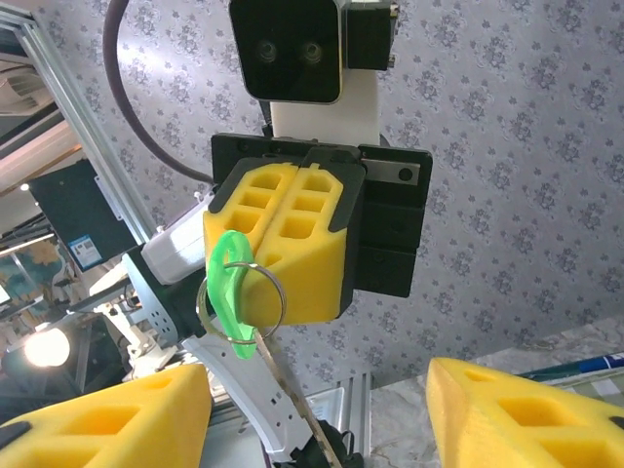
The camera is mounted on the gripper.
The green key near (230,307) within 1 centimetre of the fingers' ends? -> No.
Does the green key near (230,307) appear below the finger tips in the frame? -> No.
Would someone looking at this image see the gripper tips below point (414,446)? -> No.
